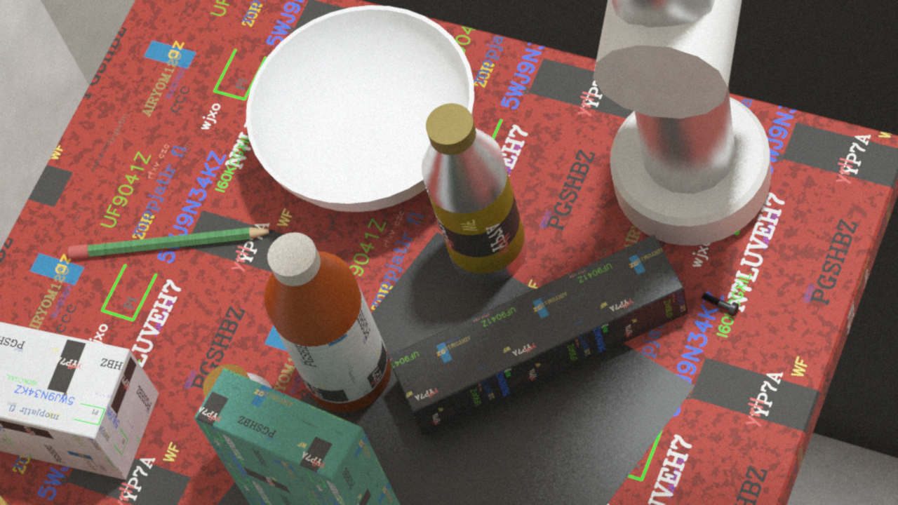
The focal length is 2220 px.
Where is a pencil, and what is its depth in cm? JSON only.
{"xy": [165, 242], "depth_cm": 155.6}
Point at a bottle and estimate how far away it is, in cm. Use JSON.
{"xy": [325, 325], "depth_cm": 137.5}
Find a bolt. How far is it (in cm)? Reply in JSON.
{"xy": [722, 304], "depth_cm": 146.3}
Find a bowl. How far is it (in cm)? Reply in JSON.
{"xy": [355, 105], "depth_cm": 158.9}
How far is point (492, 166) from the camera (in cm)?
140.6
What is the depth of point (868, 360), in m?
2.200
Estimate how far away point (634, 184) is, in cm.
148.5
